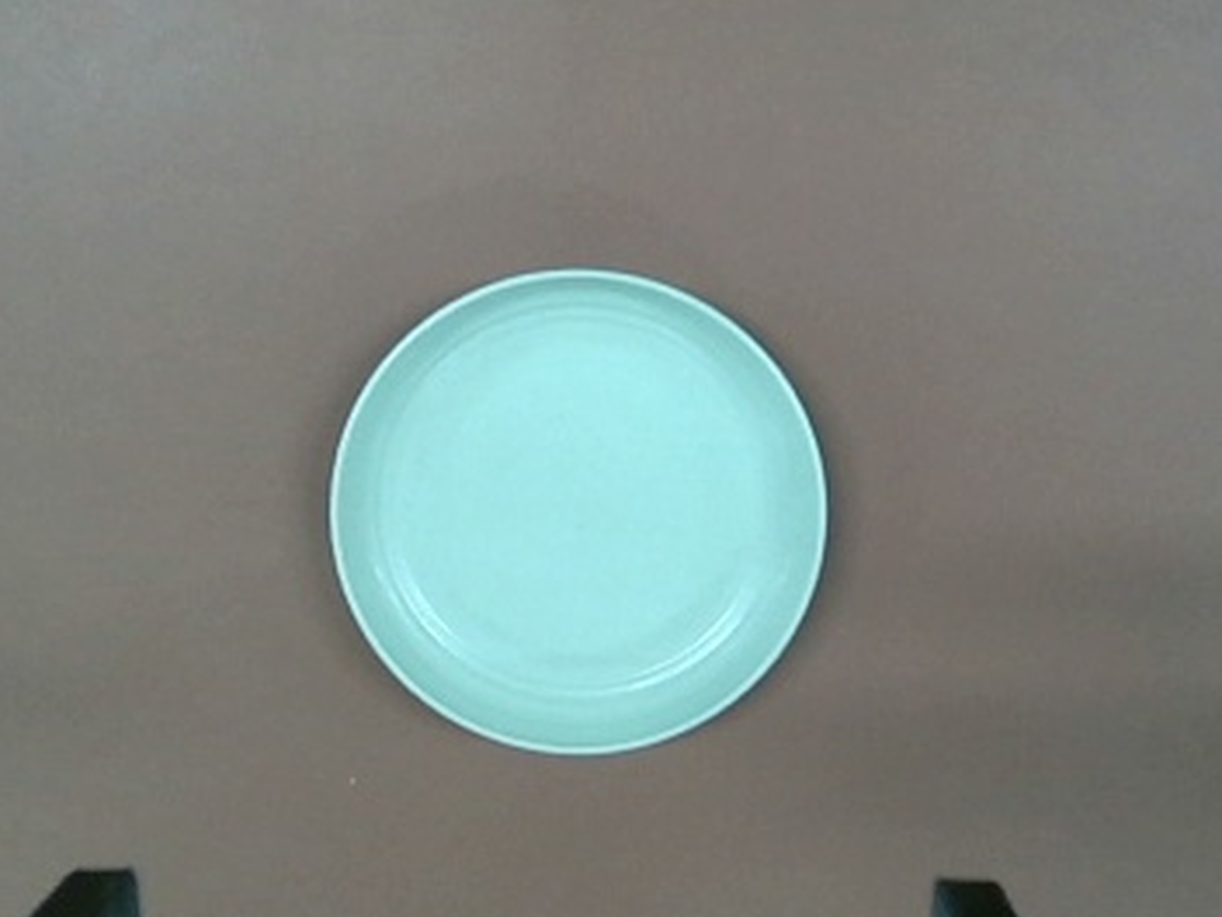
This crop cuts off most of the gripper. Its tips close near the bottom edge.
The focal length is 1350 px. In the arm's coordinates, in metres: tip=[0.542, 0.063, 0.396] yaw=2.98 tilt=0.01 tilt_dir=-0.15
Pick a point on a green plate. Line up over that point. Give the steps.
Green plate: at (578, 508)
Going straight down, the gripper lands at: (615, 452)
Offset right in the image ≈ -0.015 m
Offset up in the image ≈ -0.024 m
Image right, in the arm's axes = (cos(yaw), sin(yaw)) = (cos(2.98), sin(2.98)) = (-0.987, 0.161)
Image up, in the arm's axes = (-sin(yaw), cos(yaw)) = (-0.161, -0.987)
Move = offset right · image right + offset up · image up = -0.015 · (-0.987, 0.161) + (-0.024) · (-0.161, -0.987) = (0.019, 0.021) m
Goal = tip + move = (0.542, 0.063) + (0.019, 0.021) = (0.561, 0.084) m
Distance to move = √(0.019² + 0.021²) = 0.028 m
Lined up before moving (within 0.02 m)? 0.028 ≥ 0.02, so no
